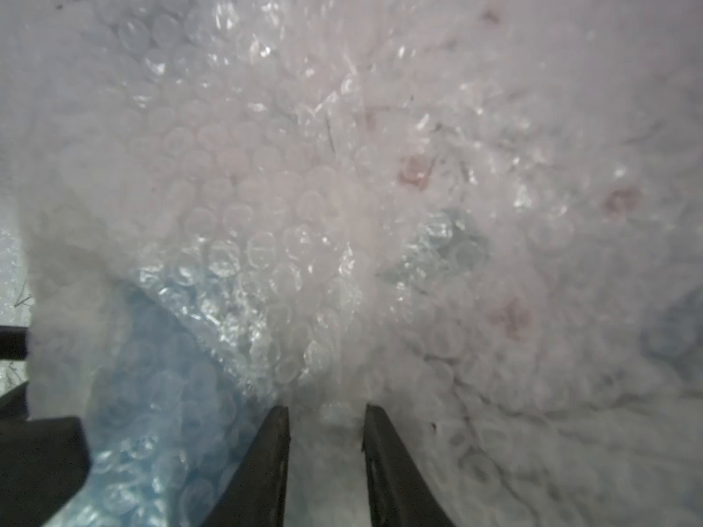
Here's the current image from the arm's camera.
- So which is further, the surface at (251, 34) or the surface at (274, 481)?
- the surface at (251, 34)
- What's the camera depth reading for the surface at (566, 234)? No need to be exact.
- 85 millimetres
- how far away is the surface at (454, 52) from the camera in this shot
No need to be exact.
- 95 millimetres
